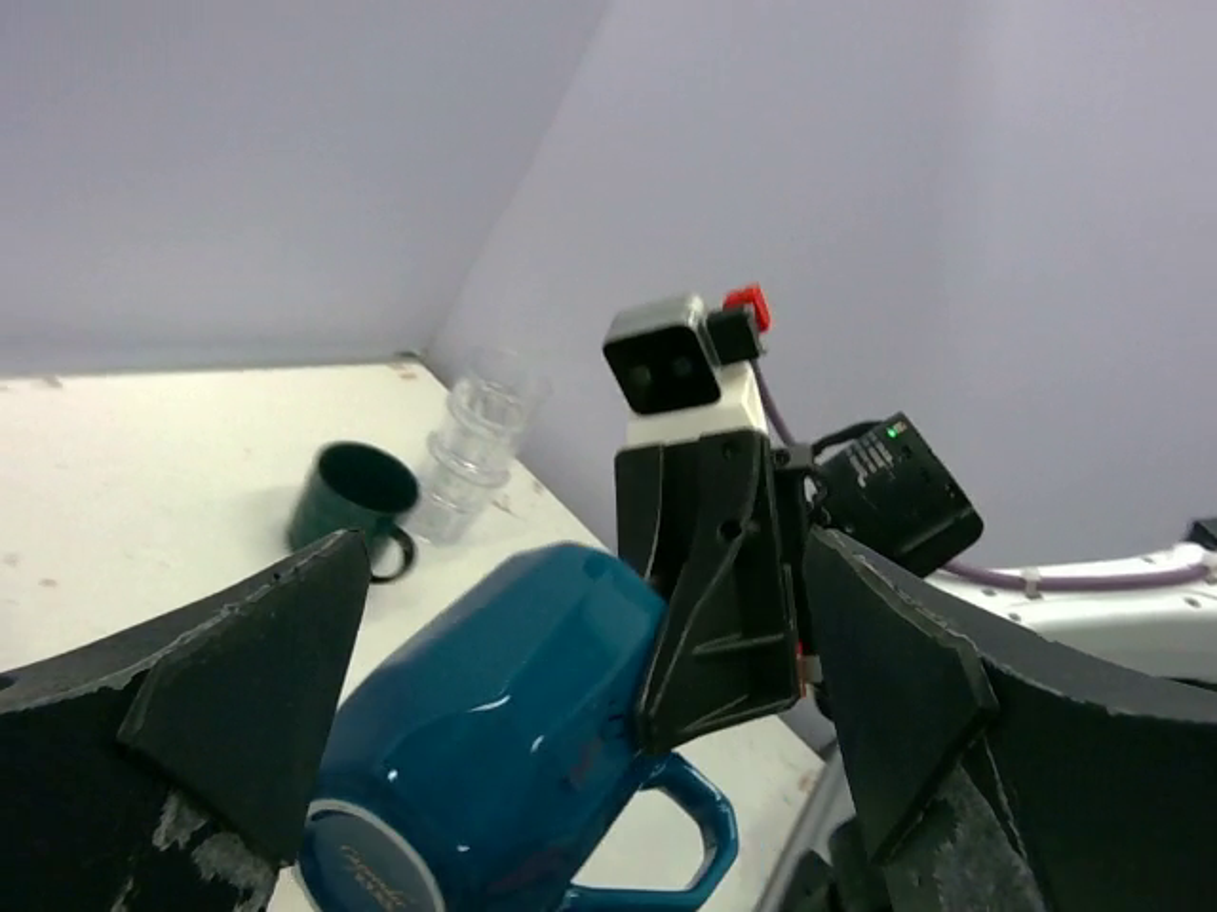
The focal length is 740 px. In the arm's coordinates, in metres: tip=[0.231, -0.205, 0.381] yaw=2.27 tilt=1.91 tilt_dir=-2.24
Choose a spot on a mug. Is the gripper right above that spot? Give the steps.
Mug: pixel (483, 760)
Spot straight below the gripper: (456, 761)
Error right in the image ≈ 0.006 m
Error up in the image ≈ 0.002 m
Image right, in the arm's axes = (cos(yaw), sin(yaw)) = (cos(2.27), sin(2.27)) = (-0.644, 0.765)
Image up, in the arm's axes = (-sin(yaw), cos(yaw)) = (-0.765, -0.644)
Move = error right × image right + error up × image up = 0.006 × (-0.644, 0.765) + 0.002 × (-0.765, -0.644) = (-0.005, 0.003) m
New position = tip + move = (0.231, -0.205) + (-0.005, 0.003) = (0.226, -0.202) m
Distance to move = √((-0.005)² + 0.003²) = 0.006 m
Lined up (within 0.02 m)? 0.006 < 0.02, so yes
